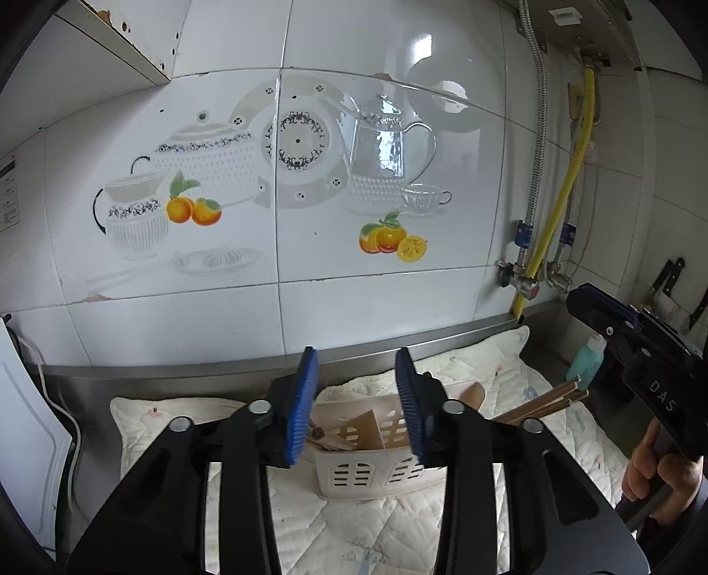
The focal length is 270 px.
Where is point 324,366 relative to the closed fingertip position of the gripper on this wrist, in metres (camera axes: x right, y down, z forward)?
(-0.044, 0.077, 0.232)

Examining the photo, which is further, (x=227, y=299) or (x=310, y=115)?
(x=227, y=299)

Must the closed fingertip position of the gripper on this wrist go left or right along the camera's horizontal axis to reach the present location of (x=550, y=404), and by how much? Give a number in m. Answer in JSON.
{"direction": "right", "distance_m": 0.185}

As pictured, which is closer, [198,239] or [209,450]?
[209,450]

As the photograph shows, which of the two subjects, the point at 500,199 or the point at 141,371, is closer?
the point at 141,371

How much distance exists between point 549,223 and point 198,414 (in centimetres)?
65.0

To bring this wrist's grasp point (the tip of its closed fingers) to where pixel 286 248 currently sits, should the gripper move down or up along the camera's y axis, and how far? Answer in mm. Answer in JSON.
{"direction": "up", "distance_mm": 78}

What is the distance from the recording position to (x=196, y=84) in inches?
7.41

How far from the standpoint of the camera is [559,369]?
49.8 centimetres

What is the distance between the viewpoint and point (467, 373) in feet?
1.509

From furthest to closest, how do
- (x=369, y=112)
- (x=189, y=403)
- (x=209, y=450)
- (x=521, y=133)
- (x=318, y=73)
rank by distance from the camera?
(x=521, y=133), (x=189, y=403), (x=369, y=112), (x=318, y=73), (x=209, y=450)

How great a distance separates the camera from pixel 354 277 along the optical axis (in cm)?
34.9

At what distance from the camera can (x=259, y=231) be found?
28.5 centimetres

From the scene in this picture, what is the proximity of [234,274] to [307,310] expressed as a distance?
0.104 metres

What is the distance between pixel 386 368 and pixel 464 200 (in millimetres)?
277

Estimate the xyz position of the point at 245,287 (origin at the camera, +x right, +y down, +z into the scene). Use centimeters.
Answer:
(-13.2, 0.2, 30.5)

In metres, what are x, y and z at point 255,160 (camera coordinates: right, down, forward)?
(-0.106, -0.132, 0.250)

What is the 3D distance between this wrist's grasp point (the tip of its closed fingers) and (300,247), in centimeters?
20.6

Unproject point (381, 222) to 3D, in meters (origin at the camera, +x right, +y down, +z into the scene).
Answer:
(0.030, -0.079, 0.330)

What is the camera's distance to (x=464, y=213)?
0.366m

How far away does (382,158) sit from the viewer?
0.968ft

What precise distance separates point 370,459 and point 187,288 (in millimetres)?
272

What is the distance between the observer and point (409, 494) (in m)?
0.271

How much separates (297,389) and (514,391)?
0.504 metres

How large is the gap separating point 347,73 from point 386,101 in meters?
0.058

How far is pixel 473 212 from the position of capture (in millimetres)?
372

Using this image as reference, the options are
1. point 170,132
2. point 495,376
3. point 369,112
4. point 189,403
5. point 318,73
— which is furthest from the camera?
point 495,376
